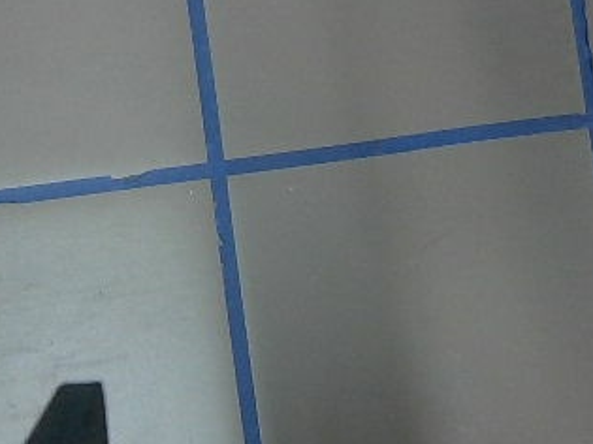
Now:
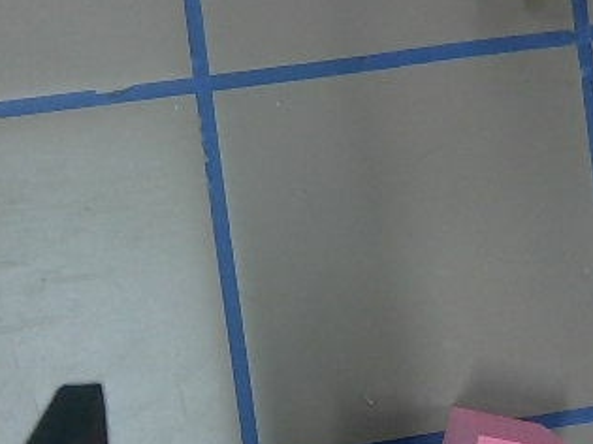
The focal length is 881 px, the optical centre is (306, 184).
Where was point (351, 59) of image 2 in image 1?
[364, 143]
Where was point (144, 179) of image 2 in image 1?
[158, 264]
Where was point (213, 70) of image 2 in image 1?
[228, 155]
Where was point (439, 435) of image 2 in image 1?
out of view
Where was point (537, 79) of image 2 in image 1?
[549, 163]
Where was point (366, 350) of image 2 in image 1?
[380, 436]
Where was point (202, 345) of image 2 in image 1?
[215, 431]
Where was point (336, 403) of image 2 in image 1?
out of view
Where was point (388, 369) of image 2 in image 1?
out of view
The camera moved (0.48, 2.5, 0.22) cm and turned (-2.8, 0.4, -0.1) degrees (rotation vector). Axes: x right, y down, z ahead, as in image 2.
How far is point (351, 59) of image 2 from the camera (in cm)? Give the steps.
Match in image 1: (364, 143)
Lens distortion: small
With the camera's turn undone = (364, 143) rotated by (2.8, -0.4, 0.1) degrees = (358, 100)
Shift in y = 100 - 59 = 41 px
Pixels from centre = 100 - 184 = -84 px
Depth = (focal length · move down - pixels from centre · move ahead) / shift = (881 · 2.5 - (-84) · 0.22) / 41 = (2202.5 - (-18.48)) / 41 = 2220.98 / 41 = 54.2 cm
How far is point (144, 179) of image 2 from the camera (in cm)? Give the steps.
Match in image 1: (158, 264)
Lens distortion: small
With the camera's turn undone = (158, 264) rotated by (2.8, -0.4, 0.1) degrees = (152, 221)
Shift in y = 221 - 179 = 42 px
Pixels from centre = 221 - 184 = 37 px
Depth = (focal length · move down - pixels from centre · move ahead) / shift = (881 · 2.5 - 37 · 0.22) / 42 = (2202.5 - 8.14) / 42 = 2194.36 / 42 = 52.2 cm
